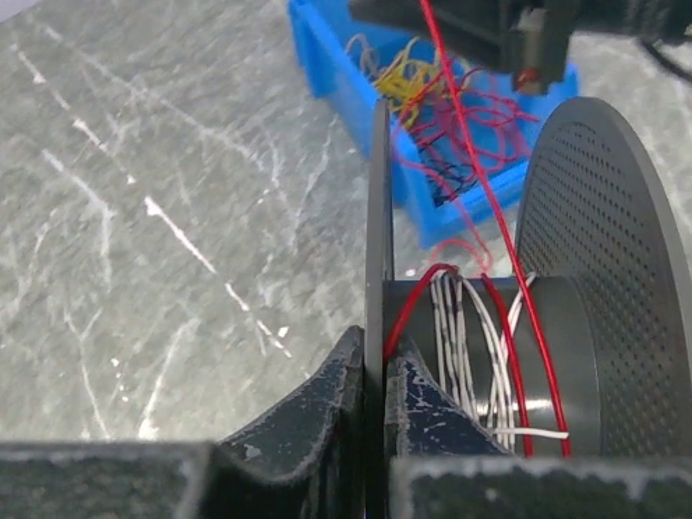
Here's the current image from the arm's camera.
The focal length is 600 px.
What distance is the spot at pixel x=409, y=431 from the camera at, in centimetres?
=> 8.3 cm
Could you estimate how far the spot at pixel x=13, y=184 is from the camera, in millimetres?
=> 555 mm
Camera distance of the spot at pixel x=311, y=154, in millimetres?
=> 551 mm
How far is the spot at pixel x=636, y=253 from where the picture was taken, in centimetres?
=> 14.6 cm
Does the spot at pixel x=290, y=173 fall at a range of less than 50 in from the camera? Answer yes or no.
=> Yes
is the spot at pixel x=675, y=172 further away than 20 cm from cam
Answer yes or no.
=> Yes
